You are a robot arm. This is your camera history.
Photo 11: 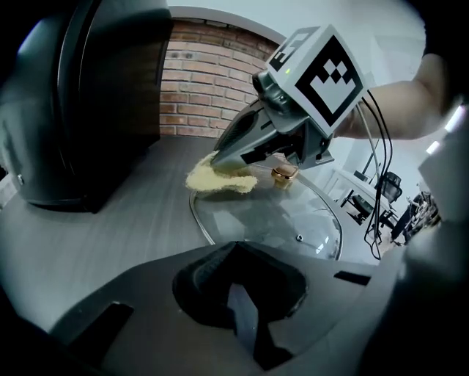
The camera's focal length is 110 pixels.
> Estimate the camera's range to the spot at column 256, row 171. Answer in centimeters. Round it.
32 cm.
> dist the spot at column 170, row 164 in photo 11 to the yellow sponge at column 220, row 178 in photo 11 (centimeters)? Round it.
20 cm.
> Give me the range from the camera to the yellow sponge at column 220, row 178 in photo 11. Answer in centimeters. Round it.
14 cm.
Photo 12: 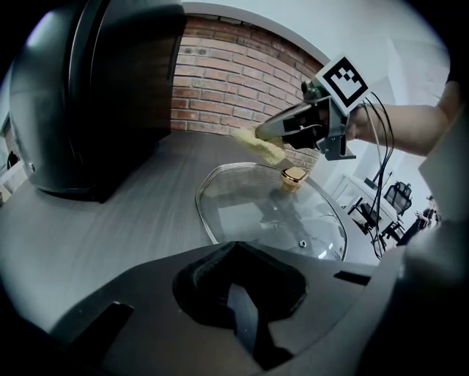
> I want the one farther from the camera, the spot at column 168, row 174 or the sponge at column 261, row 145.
The spot at column 168, row 174.
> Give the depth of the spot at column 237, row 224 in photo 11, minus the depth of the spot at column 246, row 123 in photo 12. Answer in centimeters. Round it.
-46 cm.
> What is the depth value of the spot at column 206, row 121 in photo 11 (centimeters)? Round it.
56 cm.
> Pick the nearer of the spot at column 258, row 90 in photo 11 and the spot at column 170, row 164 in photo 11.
The spot at column 258, row 90 in photo 11.
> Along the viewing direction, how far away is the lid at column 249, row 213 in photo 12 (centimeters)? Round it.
17 cm.
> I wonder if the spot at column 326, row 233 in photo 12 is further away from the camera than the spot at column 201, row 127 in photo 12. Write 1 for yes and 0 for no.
0
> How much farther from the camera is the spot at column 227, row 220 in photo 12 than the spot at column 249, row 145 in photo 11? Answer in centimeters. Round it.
4 cm.
